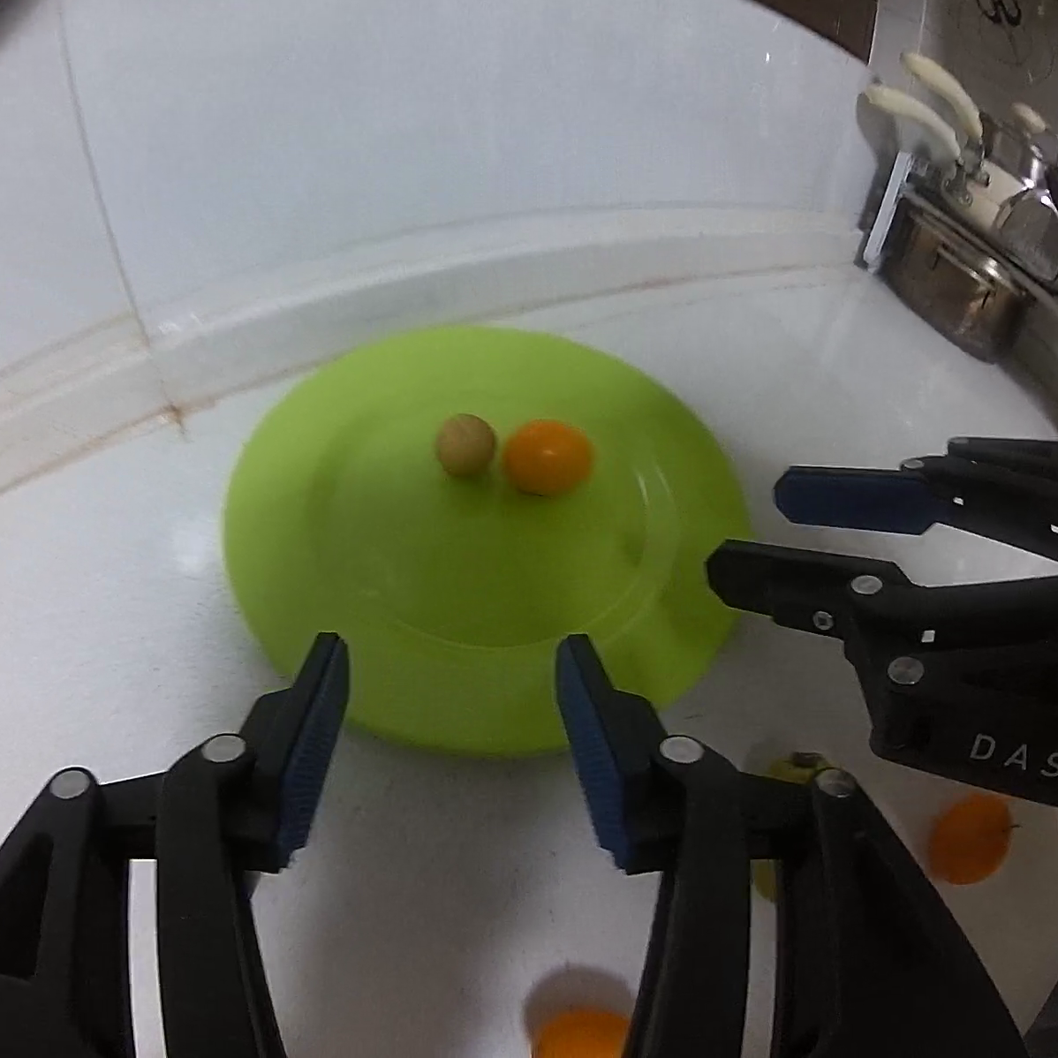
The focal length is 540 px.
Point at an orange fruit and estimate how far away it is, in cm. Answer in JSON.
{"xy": [548, 457], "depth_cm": 21.8}
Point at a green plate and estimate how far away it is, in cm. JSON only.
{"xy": [450, 589], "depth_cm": 20.4}
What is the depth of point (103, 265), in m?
0.208
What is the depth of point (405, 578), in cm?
20.6
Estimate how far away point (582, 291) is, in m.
0.346
